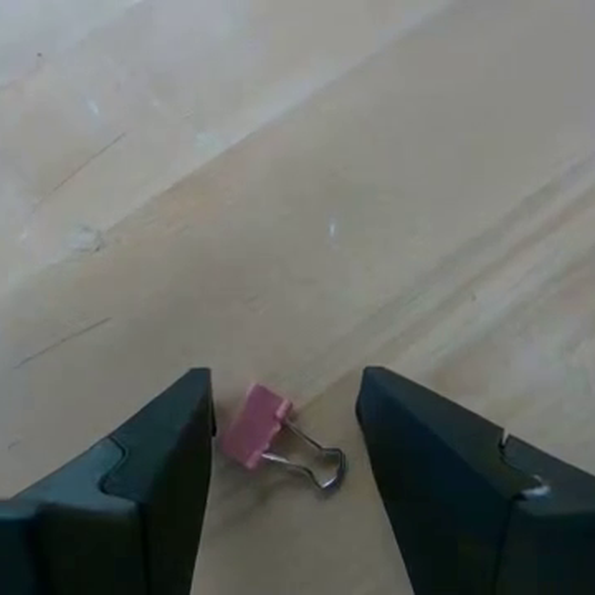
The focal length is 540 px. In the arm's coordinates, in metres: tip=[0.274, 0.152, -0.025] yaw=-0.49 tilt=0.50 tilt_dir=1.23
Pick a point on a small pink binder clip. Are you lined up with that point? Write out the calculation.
Small pink binder clip: at (248, 437)
Spot straight below the gripper: (299, 395)
Gap right in the picture ≈ -0.010 m
Gap up in the picture ≈ -0.007 m
Picture right, in the arm's axes = (cos(yaw), sin(yaw)) = (cos(-0.49), sin(-0.49)) = (0.882, -0.471)
Picture up, in the arm's axes = (-sin(yaw), cos(yaw)) = (0.471, 0.882)
Move = gap right × picture right + gap up × picture up = -0.010 × (0.882, -0.471) + (-0.007) × (0.471, 0.882) = (-0.012, -0.001) m
Goal = tip + move = (0.274, 0.152) + (-0.012, -0.001) = (0.262, 0.151) m
Distance to move = √((-0.012)² + (-0.001)²) = 0.012 m
Lined up (within 0.02 m)? 0.012 < 0.02, so yes
